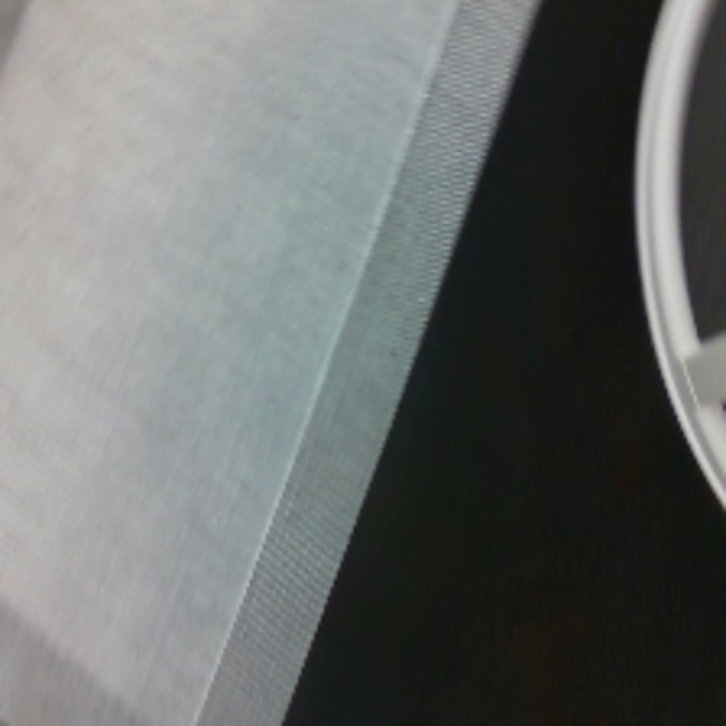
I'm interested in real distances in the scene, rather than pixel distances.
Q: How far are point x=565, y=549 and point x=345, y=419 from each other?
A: 13.2 centimeters.
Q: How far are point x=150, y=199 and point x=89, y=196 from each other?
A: 3.6 centimeters.
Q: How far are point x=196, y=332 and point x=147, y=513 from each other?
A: 7.4 centimeters.
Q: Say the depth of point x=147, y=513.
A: 45.4 centimeters.
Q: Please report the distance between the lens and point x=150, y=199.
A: 46.6 centimeters.
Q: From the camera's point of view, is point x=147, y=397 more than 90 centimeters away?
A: No.
